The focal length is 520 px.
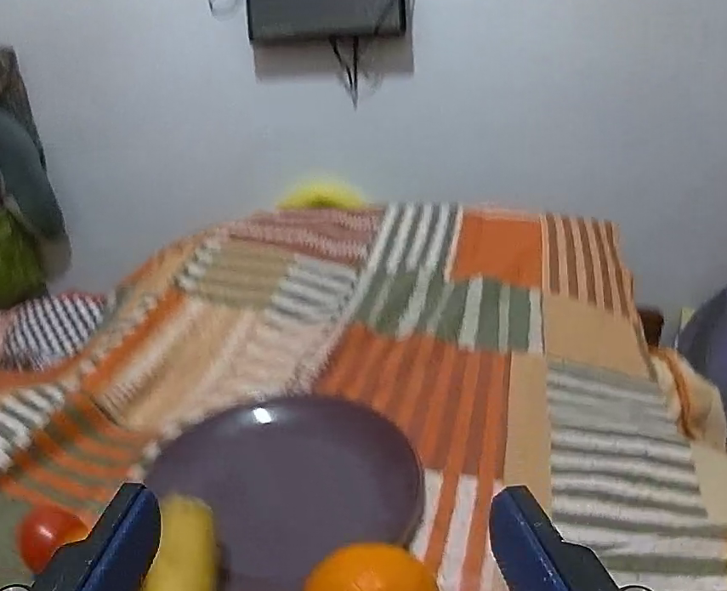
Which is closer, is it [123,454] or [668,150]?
[123,454]

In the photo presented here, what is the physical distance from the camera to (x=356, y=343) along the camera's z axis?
503 millimetres

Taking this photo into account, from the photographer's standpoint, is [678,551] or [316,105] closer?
[678,551]

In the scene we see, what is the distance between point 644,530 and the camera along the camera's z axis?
28.2 centimetres

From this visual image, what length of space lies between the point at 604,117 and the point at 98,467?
1.377m

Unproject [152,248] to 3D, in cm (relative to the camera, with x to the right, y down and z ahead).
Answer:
(-65.1, -15.8, 154.2)

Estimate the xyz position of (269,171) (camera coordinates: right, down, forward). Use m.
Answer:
(-0.253, -0.348, 1.416)

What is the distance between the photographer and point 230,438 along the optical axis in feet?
1.233

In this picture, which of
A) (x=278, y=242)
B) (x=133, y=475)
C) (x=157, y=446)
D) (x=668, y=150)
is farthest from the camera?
(x=668, y=150)

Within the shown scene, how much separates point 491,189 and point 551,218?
0.662m

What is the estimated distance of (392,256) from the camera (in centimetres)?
64.4

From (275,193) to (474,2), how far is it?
756mm

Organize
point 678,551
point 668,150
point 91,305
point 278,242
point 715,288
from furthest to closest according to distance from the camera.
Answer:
point 715,288 → point 668,150 → point 91,305 → point 278,242 → point 678,551

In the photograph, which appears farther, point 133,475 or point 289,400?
point 289,400

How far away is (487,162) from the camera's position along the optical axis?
1341mm

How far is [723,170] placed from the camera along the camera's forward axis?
4.053 ft

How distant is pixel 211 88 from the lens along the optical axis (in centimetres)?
133.7

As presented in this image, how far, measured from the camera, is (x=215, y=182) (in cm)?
144.4

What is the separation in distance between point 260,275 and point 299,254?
0.190 ft

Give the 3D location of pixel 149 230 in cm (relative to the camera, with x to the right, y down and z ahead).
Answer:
(-65.3, -21.5, 151.9)

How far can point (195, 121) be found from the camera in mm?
1378

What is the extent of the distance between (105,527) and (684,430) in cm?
53.2

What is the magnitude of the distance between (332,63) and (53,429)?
1.178 metres
